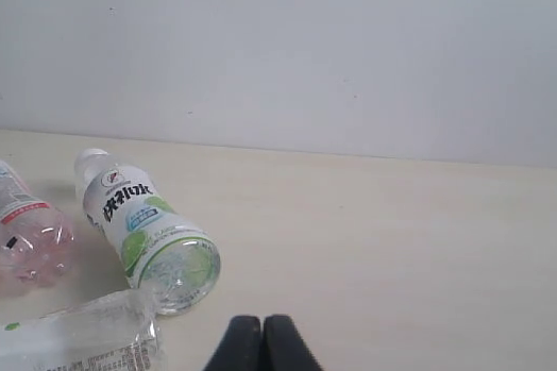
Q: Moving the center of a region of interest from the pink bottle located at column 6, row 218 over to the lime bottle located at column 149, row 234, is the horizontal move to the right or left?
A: right
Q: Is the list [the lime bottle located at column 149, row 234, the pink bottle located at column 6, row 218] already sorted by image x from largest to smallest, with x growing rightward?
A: yes
